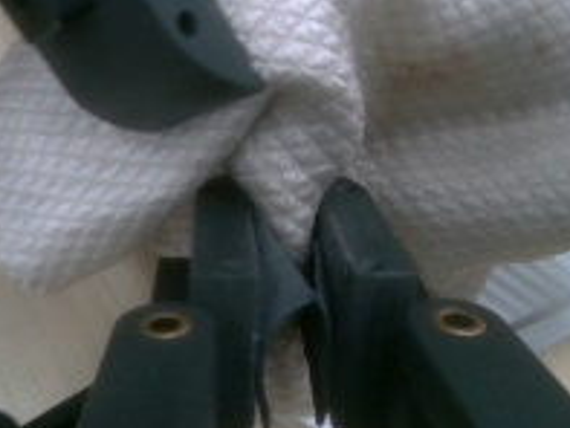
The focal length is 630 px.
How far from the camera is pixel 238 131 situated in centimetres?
7.8

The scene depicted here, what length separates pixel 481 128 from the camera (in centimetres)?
8.8

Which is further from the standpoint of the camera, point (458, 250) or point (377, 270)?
point (458, 250)

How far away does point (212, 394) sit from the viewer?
57 millimetres

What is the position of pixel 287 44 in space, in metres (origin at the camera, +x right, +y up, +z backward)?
(0.000, 0.019, -0.071)

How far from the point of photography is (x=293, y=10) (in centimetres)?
7.1

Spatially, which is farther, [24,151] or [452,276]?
[452,276]

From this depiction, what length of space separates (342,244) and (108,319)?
0.08 m

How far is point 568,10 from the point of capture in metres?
0.08

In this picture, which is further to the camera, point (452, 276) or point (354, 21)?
point (452, 276)

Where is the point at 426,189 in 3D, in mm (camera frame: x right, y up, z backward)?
(20, 4, -91)

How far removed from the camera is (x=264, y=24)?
7.1cm

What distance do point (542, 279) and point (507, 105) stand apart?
62mm

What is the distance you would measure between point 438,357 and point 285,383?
3.3cm

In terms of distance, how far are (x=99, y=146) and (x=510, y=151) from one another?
5.7 cm

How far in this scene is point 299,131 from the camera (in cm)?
8.0

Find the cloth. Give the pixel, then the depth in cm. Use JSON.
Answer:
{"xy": [415, 82], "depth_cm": 8.3}

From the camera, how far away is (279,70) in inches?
2.82
